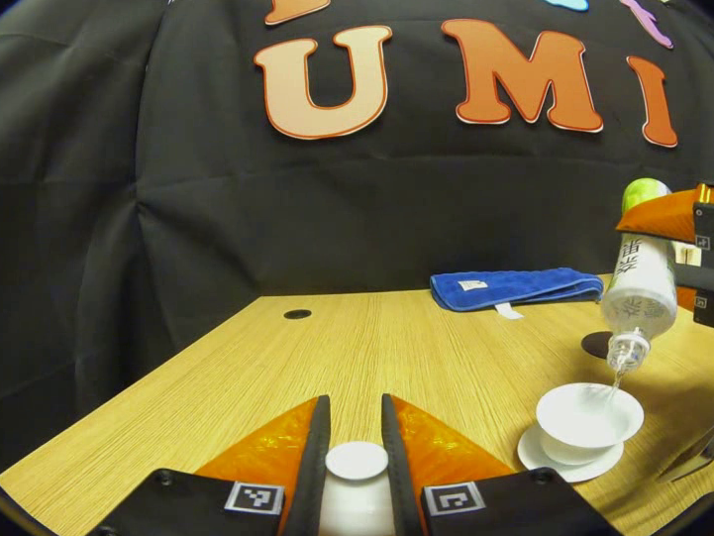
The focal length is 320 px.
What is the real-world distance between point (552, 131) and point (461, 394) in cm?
60.3

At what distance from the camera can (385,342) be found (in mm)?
460

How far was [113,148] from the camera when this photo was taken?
1.530 feet

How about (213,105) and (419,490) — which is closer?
(419,490)

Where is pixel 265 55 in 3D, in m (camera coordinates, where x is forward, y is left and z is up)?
(0.543, 0.203, 0.544)

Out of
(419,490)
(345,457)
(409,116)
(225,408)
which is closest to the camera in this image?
(419,490)

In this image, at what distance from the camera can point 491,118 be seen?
0.542m

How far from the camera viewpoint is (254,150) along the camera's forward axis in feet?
2.001

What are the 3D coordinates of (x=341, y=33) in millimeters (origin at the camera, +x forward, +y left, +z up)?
(509, 32, 581)

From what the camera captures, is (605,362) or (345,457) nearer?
(345,457)

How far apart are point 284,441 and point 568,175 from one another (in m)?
0.711

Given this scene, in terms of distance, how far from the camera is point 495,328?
18.25 inches

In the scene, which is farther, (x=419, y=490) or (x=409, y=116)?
(x=409, y=116)

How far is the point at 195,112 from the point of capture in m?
0.565

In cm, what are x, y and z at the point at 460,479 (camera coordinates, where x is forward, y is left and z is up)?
(7.3, -3.2, -7.4)

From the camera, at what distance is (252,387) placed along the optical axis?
1.089 feet

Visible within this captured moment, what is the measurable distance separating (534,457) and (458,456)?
144mm

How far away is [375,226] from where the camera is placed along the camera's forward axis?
25.92 inches

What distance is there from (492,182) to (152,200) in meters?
0.735

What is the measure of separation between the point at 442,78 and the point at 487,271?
0.485 metres

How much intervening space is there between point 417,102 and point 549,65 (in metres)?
0.334

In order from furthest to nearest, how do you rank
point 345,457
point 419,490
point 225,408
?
point 225,408 → point 345,457 → point 419,490

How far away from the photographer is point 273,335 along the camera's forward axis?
509 millimetres
